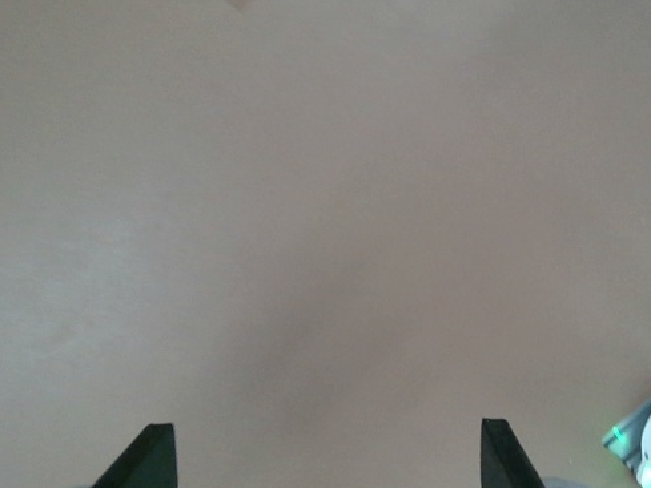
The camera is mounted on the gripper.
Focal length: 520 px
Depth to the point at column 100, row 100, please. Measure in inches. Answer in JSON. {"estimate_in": 19.5}
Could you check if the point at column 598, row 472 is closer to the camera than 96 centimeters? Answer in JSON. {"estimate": true}
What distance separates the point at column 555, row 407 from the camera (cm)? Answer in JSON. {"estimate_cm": 58.9}
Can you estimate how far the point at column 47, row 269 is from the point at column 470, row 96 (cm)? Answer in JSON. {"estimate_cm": 45.8}
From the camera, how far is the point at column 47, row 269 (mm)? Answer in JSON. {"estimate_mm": 542}
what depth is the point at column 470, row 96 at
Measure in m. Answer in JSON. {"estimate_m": 0.491}
